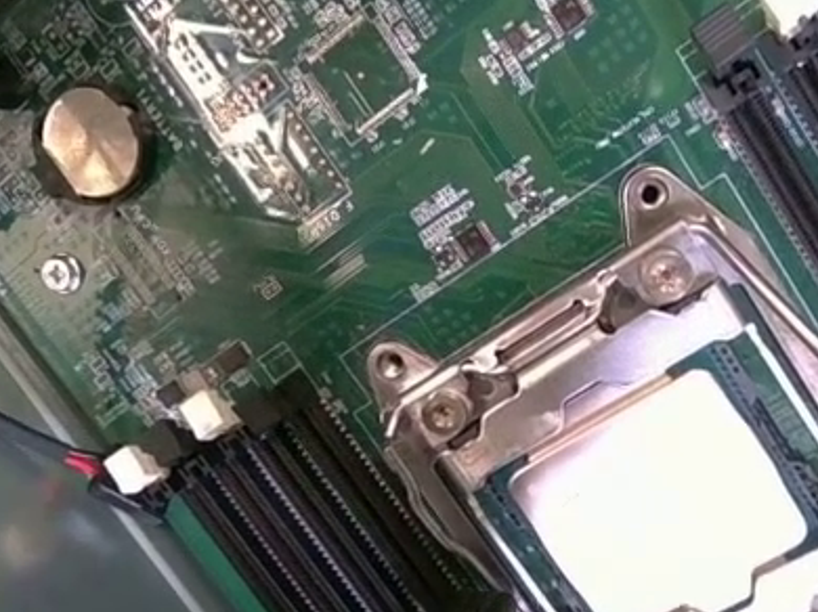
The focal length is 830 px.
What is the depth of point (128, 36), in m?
0.153
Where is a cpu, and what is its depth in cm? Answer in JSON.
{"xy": [663, 499], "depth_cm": 15.0}
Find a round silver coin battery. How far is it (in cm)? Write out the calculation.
Location: (91, 143)
Edge pixels: (60, 94), (128, 188)
Span in pixels = √((128 - 60)² + (188 - 94)²) = 116 px
Real span ≈ 2.1 cm
Depth = focal length · real span / span in pixels = 830 · 2.1 / 116 = 15.0 cm
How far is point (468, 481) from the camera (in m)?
0.157
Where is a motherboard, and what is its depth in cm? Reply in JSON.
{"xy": [433, 162], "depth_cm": 14.9}
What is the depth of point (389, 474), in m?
0.168
